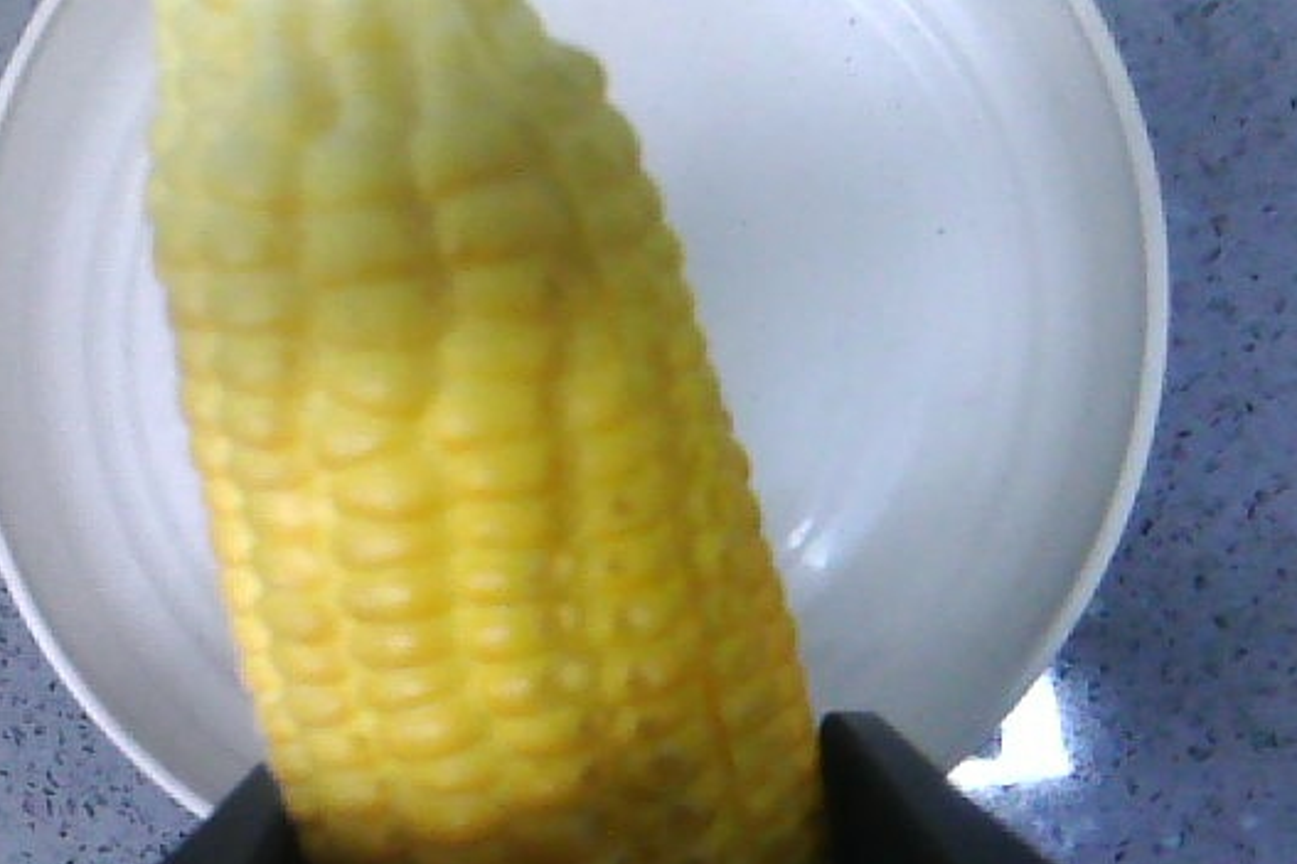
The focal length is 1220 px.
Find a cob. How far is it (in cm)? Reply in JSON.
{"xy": [522, 673], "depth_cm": 8.6}
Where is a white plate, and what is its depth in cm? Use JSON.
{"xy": [899, 148], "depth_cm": 20.8}
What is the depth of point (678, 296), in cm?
9.1
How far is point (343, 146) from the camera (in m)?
0.079
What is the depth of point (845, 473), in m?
0.211
